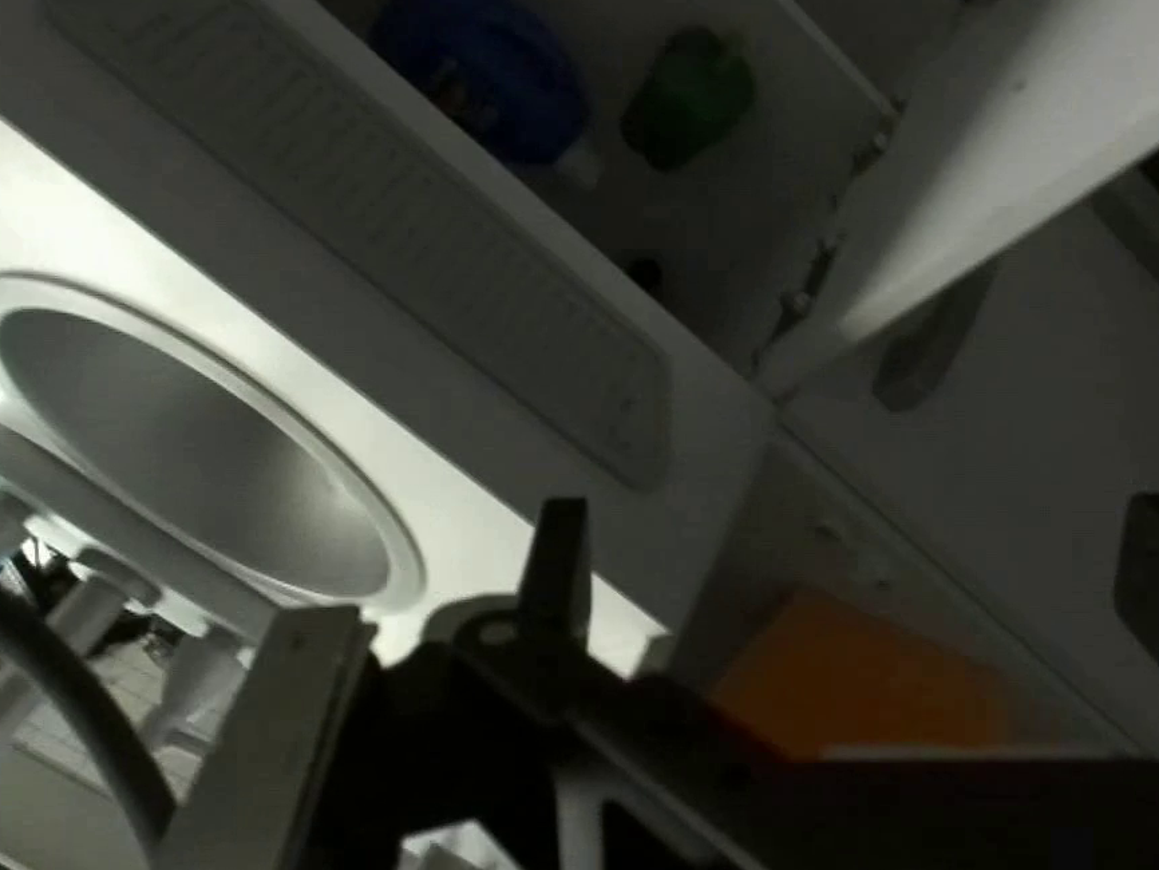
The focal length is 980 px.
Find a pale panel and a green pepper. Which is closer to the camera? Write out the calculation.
Pale panel: pixel (1102, 97), depth ≈ 24.0 cm
Green pepper: pixel (691, 97), depth ≈ 42.5 cm
Comparison: 24.0 < 42.5
Closer: pale panel
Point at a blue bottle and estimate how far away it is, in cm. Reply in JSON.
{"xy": [487, 63], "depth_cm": 44.4}
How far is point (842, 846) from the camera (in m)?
0.072
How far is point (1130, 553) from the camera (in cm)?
16.1
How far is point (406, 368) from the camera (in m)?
0.236
